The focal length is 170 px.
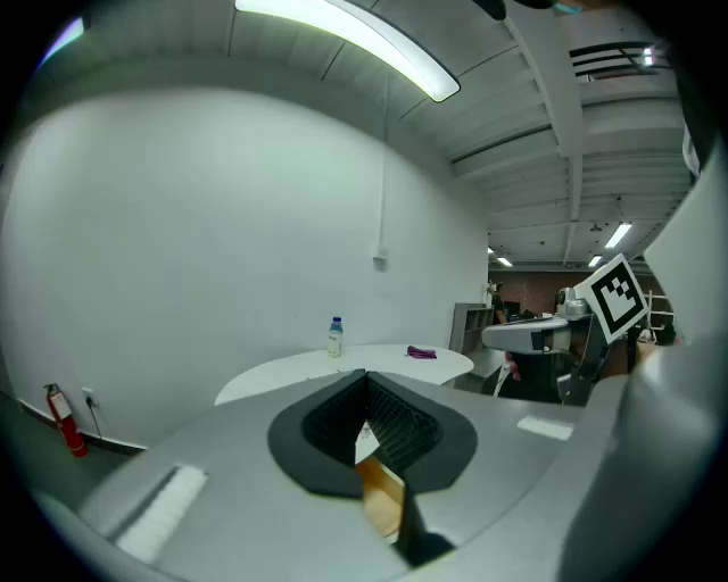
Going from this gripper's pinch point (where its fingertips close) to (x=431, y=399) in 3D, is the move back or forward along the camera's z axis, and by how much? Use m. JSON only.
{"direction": "back", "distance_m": 0.038}

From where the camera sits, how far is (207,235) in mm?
593

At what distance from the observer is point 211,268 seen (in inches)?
24.08

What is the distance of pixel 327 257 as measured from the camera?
914 mm

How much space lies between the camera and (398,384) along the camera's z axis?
0.300 ft

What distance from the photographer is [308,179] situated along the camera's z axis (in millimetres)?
830

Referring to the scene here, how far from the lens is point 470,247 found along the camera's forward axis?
1867mm

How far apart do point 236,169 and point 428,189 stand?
148.3 cm

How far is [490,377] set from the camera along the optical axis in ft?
4.50

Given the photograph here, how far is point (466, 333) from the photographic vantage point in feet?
5.38

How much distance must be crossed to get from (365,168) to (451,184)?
1205mm

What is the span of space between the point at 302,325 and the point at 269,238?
468mm

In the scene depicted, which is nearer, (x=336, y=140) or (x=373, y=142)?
(x=336, y=140)

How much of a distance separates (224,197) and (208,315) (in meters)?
0.55

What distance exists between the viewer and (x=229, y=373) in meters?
0.65

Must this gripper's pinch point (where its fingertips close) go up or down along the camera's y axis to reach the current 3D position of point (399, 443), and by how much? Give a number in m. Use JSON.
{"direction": "down", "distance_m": 0.028}

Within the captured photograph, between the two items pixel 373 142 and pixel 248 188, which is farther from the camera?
pixel 373 142

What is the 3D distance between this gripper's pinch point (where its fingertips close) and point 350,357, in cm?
81.0

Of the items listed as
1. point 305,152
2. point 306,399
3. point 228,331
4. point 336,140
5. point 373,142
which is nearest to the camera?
point 306,399

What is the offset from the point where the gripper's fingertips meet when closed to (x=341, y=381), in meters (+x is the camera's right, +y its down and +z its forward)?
(-0.021, 0.003, -0.015)

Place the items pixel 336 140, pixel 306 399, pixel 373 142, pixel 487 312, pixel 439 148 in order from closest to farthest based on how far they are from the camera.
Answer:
1. pixel 306 399
2. pixel 336 140
3. pixel 373 142
4. pixel 439 148
5. pixel 487 312

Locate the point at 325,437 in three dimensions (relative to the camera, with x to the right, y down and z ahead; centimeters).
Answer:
(-1.8, 7.2, 6.7)

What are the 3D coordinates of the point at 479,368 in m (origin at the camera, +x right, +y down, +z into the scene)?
(1.168, 0.808, 1.435)

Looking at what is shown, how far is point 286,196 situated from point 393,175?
826 mm

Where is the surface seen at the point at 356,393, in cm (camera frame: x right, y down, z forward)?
(-0.4, 6.5, 9.6)

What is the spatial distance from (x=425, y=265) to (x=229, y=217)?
136.2 cm

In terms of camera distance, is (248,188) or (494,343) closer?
(494,343)
